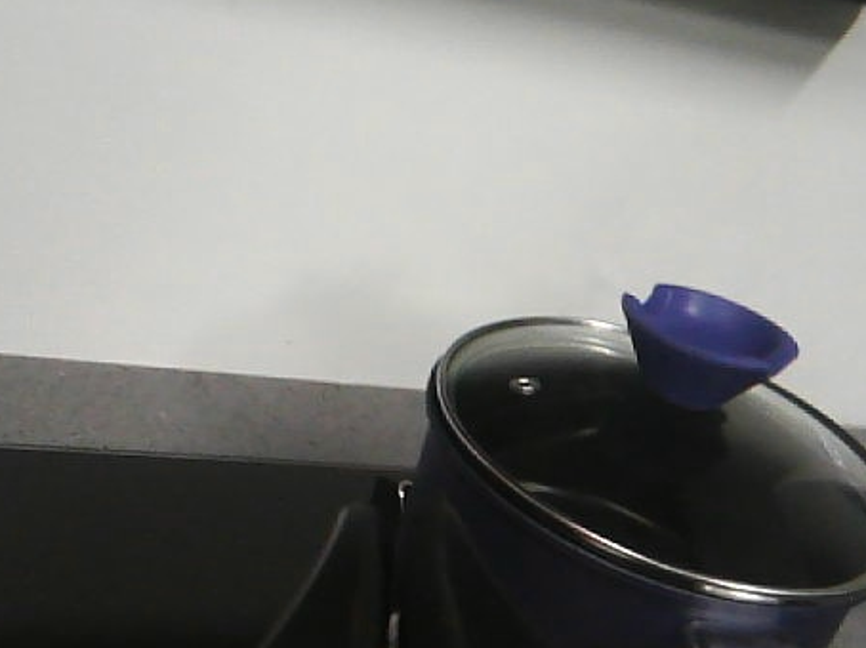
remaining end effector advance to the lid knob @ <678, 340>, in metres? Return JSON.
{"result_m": 0.179}
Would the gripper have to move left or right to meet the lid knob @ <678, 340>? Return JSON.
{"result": "right"}
